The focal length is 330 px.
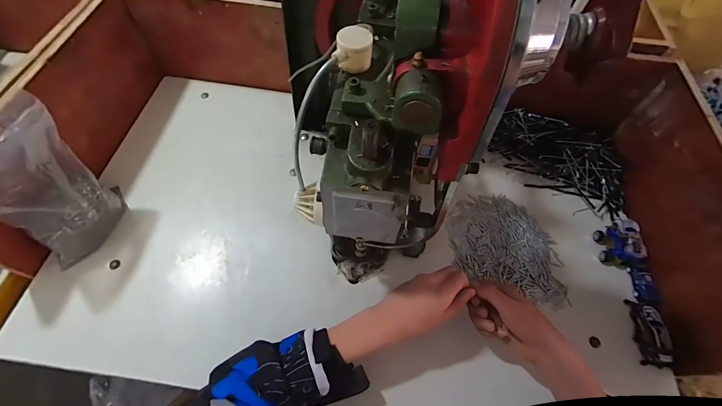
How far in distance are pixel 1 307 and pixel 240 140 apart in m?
0.451

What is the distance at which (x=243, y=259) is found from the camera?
55.9 centimetres

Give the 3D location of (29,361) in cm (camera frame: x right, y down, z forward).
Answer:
(-46.3, 22.1, 46.5)

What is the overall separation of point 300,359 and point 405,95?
0.336m

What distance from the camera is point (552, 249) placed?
1.952 feet

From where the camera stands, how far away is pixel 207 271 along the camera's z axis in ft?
1.781

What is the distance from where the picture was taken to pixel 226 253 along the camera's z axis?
564mm

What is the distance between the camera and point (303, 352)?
1.346 feet

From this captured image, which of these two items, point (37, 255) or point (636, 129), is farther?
point (636, 129)

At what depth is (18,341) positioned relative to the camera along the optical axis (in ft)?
1.566

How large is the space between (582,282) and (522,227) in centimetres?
13.0

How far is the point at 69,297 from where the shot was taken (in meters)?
0.512

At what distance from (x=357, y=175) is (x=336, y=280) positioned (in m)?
0.276

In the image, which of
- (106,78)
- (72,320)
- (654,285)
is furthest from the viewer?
(106,78)

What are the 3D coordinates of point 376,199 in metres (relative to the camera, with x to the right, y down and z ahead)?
(0.016, -0.003, 0.335)

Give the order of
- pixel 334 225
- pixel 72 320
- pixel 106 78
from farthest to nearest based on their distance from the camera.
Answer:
1. pixel 106 78
2. pixel 72 320
3. pixel 334 225

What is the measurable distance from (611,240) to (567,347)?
0.268 meters

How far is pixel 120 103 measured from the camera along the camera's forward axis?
0.651 m

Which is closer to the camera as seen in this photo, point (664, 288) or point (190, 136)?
point (664, 288)

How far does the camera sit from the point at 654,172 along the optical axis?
601 mm

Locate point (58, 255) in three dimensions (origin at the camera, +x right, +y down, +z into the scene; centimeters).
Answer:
(-48.1, 8.3, 53.1)

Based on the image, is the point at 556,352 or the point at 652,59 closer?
the point at 556,352

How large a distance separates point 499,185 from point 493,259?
0.159 metres
